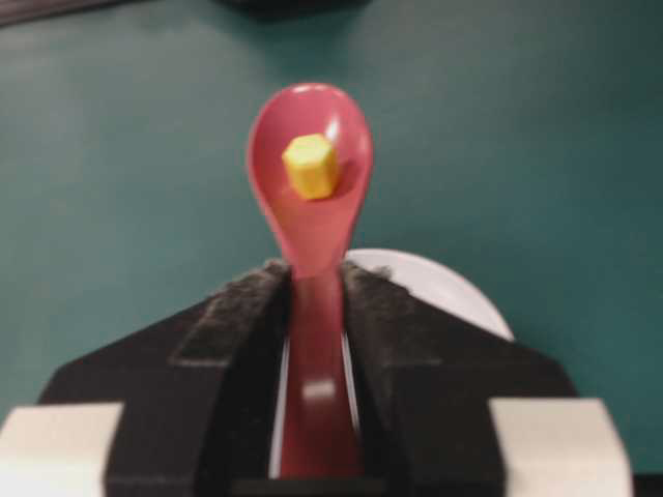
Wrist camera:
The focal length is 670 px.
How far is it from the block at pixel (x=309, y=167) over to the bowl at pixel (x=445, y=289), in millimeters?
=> 189 mm or so.
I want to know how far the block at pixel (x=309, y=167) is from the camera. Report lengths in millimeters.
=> It's 188 mm away.
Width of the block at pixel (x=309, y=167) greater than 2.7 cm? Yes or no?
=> no
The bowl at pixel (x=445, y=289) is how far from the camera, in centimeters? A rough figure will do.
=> The depth is 36 cm.
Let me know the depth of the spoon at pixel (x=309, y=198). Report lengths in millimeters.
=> That's 197 mm.
